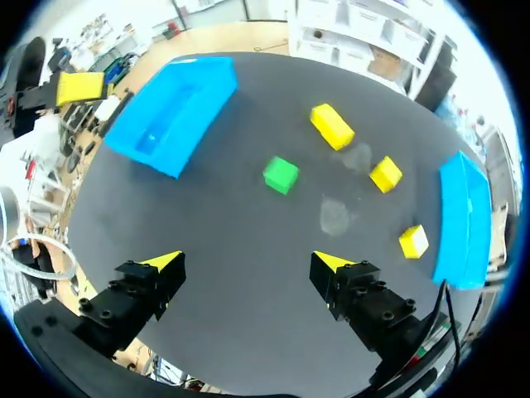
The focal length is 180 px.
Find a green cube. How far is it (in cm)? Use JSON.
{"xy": [280, 174], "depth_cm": 19.9}
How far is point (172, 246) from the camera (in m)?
0.22
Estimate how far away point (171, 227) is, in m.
0.23
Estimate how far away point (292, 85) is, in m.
0.28
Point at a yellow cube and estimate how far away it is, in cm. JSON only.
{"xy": [334, 128], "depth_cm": 20.8}
